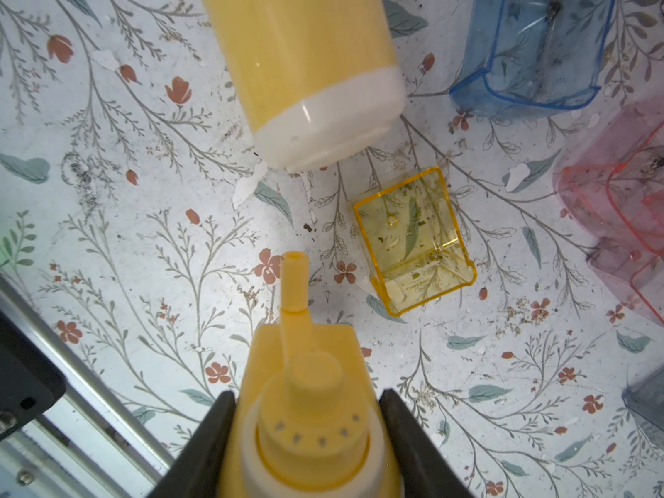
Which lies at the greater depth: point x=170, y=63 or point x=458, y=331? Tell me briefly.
Point x=458, y=331 lies farther out.

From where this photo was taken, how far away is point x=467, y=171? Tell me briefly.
About 16.4 centimeters from the camera.

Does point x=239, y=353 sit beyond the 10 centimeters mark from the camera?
yes

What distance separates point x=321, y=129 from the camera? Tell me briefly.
Approximately 6.9 centimeters.

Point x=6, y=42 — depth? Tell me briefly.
The depth is 12.3 centimeters.

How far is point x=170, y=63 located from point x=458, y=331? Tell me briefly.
It's about 22.1 centimeters.

